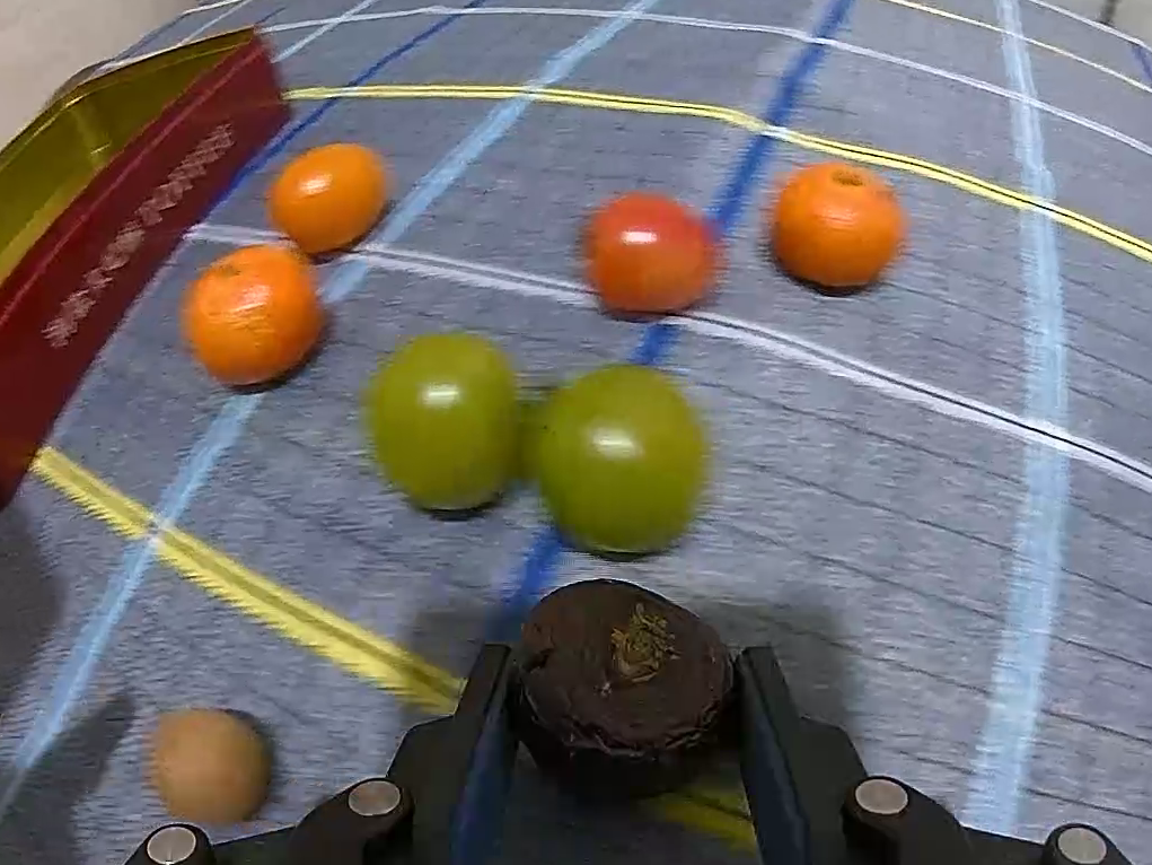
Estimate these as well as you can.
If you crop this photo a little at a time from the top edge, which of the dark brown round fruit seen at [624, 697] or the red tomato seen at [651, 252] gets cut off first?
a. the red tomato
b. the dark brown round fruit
a
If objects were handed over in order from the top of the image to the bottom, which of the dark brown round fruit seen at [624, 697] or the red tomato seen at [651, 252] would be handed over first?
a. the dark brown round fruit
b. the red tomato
b
